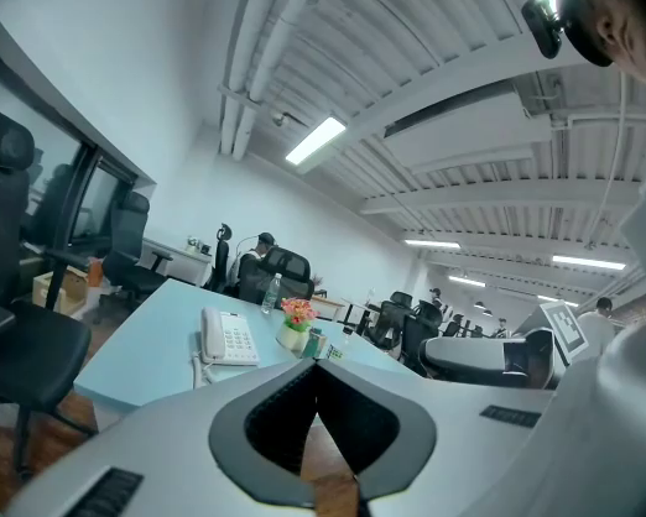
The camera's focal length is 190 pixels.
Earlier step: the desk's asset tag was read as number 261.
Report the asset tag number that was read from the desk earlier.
The desk's asset tag number was 261.
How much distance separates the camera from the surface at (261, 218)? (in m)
Approx. 3.30m
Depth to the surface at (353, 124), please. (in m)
Approx. 2.04m
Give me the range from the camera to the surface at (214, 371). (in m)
Approx. 0.38m
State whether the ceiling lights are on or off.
Switched on
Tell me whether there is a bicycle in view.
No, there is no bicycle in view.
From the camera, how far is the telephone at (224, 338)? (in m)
Approx. 0.47m
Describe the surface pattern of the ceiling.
The ceiling has a ribbed pattern of long parallel ridges.
